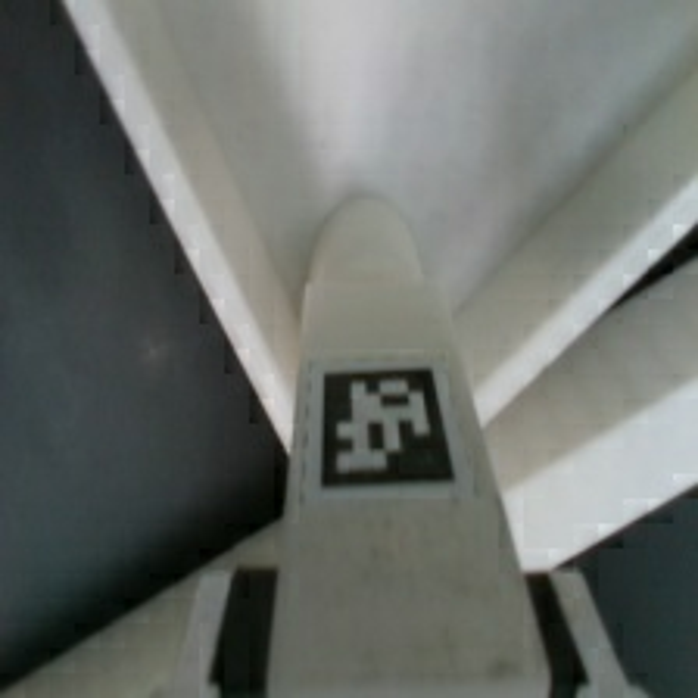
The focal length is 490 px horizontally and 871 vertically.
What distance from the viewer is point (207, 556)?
16.7cm

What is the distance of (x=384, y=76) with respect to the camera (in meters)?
0.128

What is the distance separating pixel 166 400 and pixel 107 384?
17 mm

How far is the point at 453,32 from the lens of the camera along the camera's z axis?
12.7 cm

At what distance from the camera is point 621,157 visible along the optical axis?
0.441ft

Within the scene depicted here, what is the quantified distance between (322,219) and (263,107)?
0.075 feet

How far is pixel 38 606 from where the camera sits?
169 millimetres

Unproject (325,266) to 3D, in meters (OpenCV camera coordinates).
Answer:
(-0.007, -0.011, 0.126)

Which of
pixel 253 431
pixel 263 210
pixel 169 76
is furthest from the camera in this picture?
pixel 253 431

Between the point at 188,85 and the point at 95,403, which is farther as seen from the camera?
the point at 95,403

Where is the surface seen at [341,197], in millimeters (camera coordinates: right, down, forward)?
(-4, -23, 136)

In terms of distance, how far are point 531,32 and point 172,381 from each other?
11.6 centimetres

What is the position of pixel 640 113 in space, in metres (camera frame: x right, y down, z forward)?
(0.078, -0.035, 0.135)

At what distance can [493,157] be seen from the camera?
0.136 m

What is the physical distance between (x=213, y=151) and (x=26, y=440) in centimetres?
8.4

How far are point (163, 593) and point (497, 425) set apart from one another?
11.4 centimetres

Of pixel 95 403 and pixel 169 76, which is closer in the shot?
pixel 169 76

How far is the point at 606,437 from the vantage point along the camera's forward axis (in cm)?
13.2

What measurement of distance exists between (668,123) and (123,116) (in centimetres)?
13.2

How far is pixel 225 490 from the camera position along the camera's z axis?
16.1 centimetres

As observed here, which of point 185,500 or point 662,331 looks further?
point 185,500

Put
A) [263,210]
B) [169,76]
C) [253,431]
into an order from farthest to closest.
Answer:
[253,431], [263,210], [169,76]

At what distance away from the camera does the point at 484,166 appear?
13.6cm
